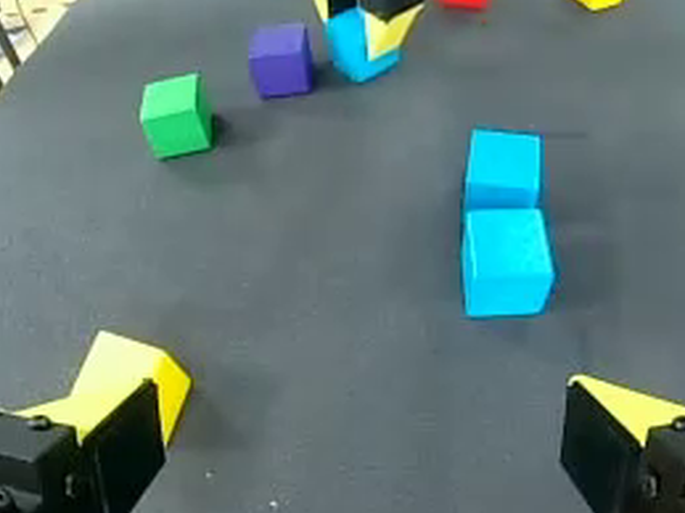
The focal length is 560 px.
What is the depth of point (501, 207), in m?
0.23
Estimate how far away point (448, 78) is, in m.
0.31
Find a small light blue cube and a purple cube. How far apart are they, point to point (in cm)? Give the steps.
Small light blue cube: at (503, 255), depth ≈ 19.6 cm
Purple cube: at (279, 56), depth ≈ 28.9 cm
Difference in the image plane ≈ 13.6 cm
Depth difference = 28.9 − 19.6 = 9.3 cm
Total distance = √(difference in the image plane² + depth difference²) = √(13.6² + 9.3²) = 16.5 cm
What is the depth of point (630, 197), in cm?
24.6
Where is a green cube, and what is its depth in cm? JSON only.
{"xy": [173, 104], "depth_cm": 26.5}
